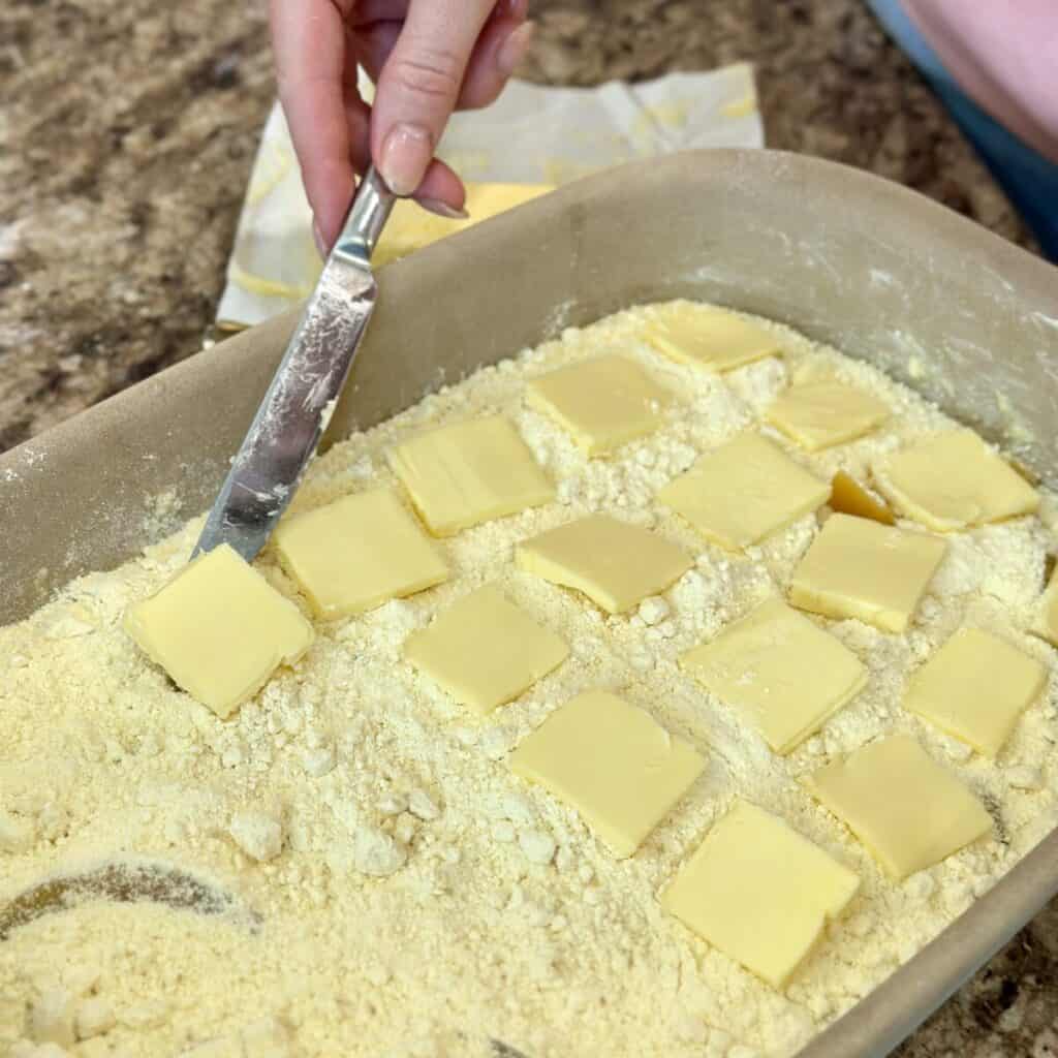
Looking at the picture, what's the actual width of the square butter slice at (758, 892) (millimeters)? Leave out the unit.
32

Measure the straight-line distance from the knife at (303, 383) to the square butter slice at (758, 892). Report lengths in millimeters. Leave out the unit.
154

